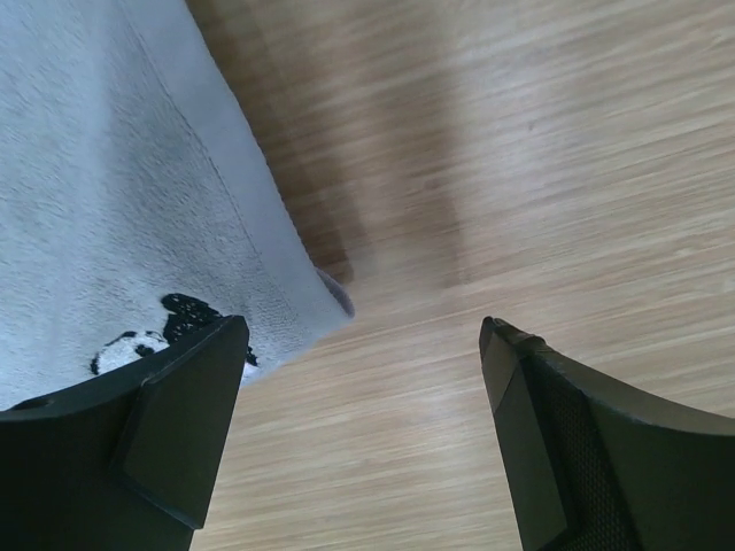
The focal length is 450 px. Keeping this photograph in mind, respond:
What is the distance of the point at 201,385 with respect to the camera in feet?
0.367

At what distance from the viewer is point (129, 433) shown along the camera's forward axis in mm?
79

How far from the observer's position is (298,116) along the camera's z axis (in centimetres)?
13.8

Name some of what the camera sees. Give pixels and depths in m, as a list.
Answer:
- towel (116, 195): 0.139 m

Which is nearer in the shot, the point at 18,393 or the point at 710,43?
the point at 710,43

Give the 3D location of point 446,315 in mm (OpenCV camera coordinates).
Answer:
(30, 16, 176)

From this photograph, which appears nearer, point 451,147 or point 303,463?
point 451,147

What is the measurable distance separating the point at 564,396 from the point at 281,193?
0.105 meters

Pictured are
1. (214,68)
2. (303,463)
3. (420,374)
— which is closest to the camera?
(214,68)

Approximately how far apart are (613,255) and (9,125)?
0.660ft

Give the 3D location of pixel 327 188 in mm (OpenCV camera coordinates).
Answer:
(-14, -29, 150)

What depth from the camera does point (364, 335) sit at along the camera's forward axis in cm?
18.1

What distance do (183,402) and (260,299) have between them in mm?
58

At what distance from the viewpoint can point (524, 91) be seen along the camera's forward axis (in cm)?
13.5

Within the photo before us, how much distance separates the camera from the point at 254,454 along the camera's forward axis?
21.7cm

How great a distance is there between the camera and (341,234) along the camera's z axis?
159 mm

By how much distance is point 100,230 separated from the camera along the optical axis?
145 mm

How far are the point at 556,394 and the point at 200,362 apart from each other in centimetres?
8.3
